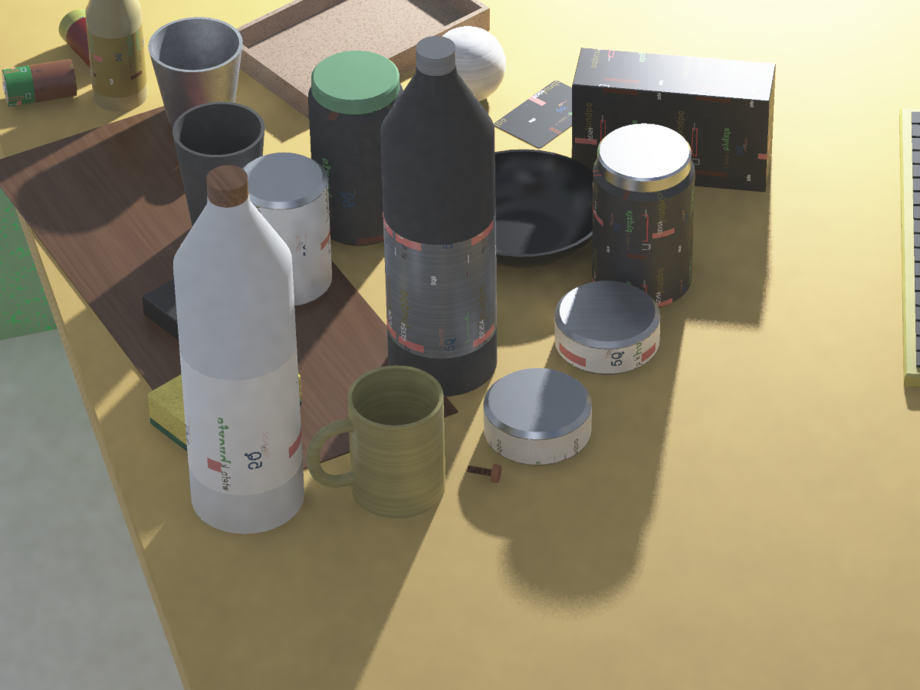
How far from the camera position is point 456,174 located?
3010mm

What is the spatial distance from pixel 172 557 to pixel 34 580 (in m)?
0.91

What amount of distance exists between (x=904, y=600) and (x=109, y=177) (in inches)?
32.56

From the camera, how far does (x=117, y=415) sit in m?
3.14

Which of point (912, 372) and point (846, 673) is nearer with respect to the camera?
point (846, 673)

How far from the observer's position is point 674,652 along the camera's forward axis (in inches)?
115.26

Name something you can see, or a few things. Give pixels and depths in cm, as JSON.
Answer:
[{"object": "jar", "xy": [352, 139], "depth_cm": 322.4}, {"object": "cup", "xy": [195, 63], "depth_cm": 344.4}]

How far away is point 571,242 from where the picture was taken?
10.802 ft

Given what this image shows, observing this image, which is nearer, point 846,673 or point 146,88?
point 846,673

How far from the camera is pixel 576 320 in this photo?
10.400ft

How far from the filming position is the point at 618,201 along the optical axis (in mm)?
3161

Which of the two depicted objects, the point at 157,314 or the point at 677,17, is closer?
the point at 157,314

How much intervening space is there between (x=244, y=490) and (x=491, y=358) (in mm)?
265

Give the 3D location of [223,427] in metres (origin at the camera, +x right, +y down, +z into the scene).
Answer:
(-0.178, 0.062, 2.963)

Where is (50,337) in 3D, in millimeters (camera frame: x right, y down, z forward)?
(-433, -8, 4182)

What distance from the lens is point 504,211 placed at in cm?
332.9

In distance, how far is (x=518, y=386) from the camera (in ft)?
10.20

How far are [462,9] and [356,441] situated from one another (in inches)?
25.98
